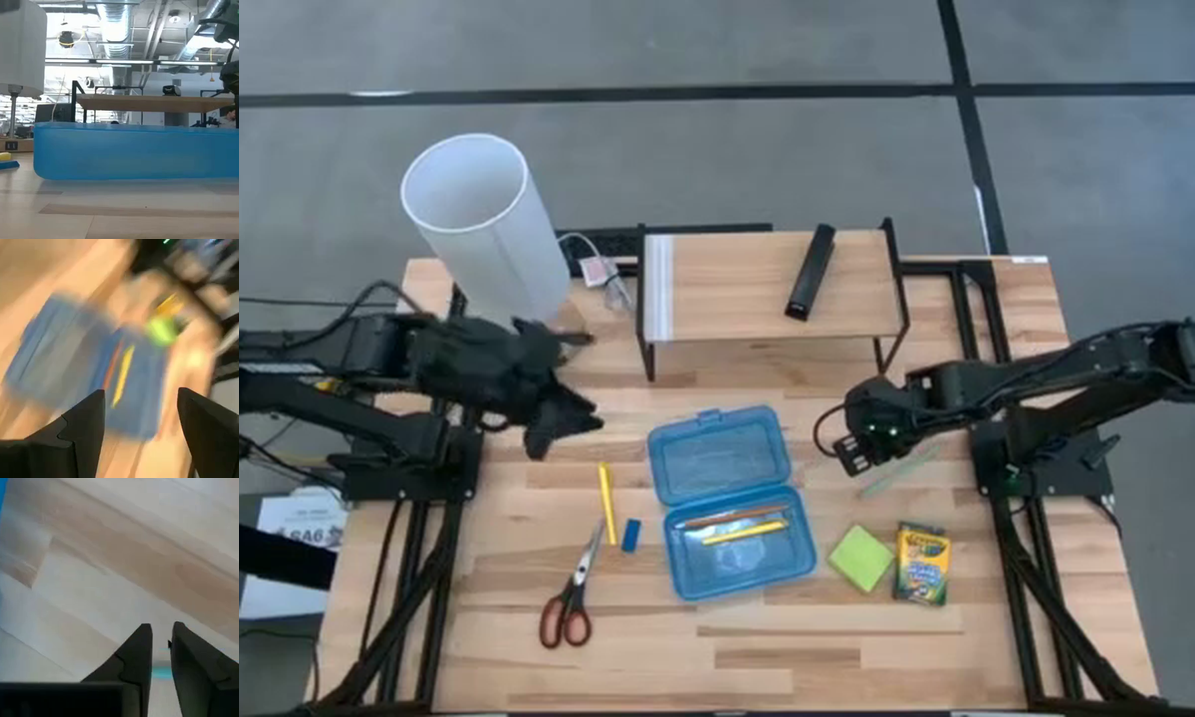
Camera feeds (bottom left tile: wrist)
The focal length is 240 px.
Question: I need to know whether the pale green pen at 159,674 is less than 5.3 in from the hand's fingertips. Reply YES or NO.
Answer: YES

